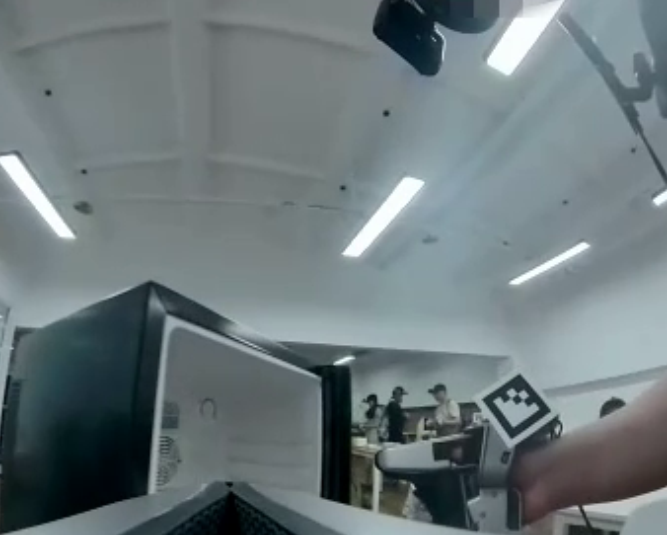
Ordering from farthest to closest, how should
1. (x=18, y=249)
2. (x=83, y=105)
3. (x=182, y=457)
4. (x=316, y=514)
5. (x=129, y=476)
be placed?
(x=18, y=249), (x=83, y=105), (x=182, y=457), (x=129, y=476), (x=316, y=514)

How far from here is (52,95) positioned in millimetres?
1865

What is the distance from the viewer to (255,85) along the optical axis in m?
2.540

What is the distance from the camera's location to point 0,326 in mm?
2212

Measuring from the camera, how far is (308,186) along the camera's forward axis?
3715 mm

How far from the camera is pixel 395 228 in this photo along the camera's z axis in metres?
4.359

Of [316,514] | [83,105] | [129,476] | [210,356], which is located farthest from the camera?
[83,105]

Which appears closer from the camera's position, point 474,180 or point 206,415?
point 206,415

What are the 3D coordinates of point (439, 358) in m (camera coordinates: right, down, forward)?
(1.874, 1.476, 5.208)

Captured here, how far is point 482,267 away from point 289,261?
340.5cm

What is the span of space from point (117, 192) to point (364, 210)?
3150 mm

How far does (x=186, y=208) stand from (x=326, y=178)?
68.68 inches

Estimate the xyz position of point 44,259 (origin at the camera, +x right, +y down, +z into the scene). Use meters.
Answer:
(-3.856, -0.347, 2.898)

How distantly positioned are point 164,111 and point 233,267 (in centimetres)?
213.1

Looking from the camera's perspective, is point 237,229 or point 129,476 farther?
point 237,229

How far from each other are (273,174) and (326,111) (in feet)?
3.125

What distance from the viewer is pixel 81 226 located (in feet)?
10.696

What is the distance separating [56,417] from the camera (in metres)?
0.177

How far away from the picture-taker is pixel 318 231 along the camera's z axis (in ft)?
14.205

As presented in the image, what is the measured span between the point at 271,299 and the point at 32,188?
3021 millimetres

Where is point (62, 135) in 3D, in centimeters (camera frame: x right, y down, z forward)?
(-256.2, -157.0, 221.5)

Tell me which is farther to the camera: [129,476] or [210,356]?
[210,356]

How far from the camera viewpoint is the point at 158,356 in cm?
19.0
